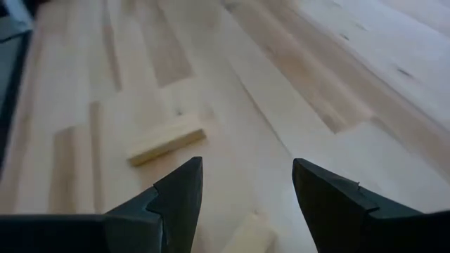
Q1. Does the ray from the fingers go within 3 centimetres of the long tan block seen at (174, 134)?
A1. no

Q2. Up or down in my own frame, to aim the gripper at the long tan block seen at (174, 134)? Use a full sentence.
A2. In the gripper frame, the vertical direction toward the long tan block seen at (174, 134) is down.

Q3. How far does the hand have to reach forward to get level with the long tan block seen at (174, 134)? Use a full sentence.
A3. The fingertips would draw level with the long tan block seen at (174, 134) after a forward move of 0.101 metres.

